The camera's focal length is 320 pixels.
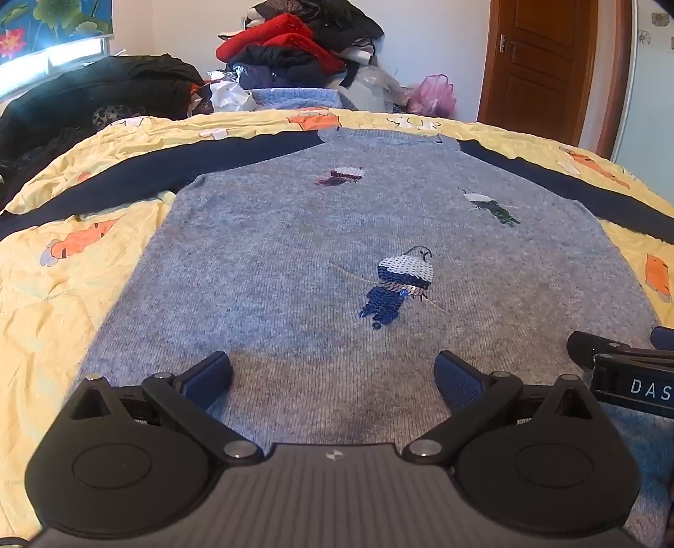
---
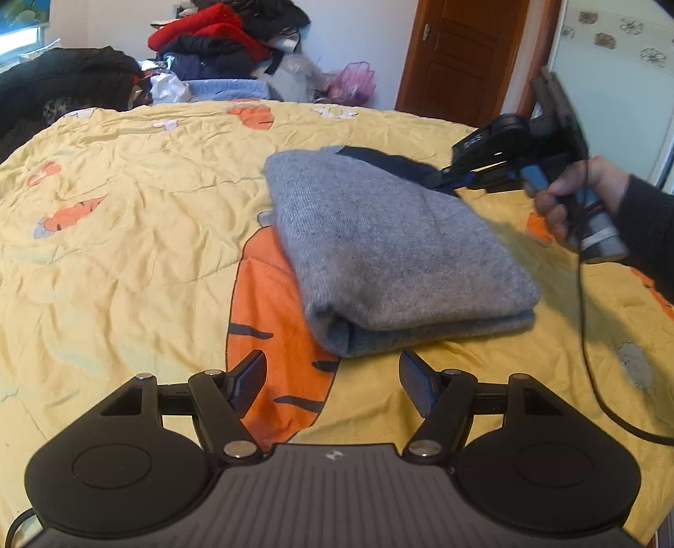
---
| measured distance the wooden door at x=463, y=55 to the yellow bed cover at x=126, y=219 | 2590 mm |
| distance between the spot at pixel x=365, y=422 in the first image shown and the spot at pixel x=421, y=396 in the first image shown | 28 mm |
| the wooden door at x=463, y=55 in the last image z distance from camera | 1818 mm |
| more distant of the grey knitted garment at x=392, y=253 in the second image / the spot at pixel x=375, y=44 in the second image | the spot at pixel x=375, y=44 in the second image |
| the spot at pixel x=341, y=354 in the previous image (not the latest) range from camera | 145 mm |
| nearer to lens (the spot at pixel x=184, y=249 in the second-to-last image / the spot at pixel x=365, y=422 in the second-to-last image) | the spot at pixel x=365, y=422 in the second-to-last image |
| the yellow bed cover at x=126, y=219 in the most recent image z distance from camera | 248 mm |
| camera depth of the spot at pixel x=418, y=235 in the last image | 233 mm |
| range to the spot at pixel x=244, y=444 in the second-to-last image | 60 mm |
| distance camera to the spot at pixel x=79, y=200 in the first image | 279 mm |
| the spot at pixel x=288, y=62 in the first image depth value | 1276 mm |
